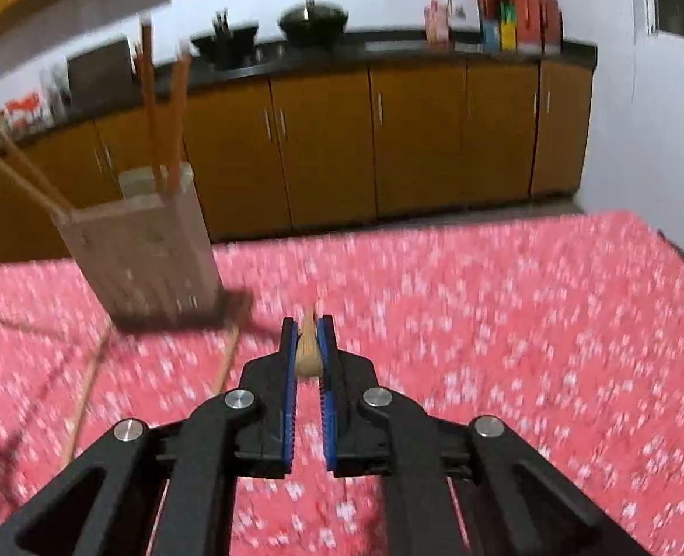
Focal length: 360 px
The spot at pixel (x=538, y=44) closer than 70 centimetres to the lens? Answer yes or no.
No.
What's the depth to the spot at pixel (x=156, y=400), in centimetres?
26.3 centimetres, roughly.
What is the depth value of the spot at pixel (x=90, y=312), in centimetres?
The depth is 34.9 centimetres.
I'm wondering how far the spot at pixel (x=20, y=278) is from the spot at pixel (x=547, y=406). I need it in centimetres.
They're about 69.0 centimetres apart.
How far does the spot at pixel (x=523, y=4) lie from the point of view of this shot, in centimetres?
Approximately 119.2 centimetres.
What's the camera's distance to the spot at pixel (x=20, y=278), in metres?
Around 0.401 metres.
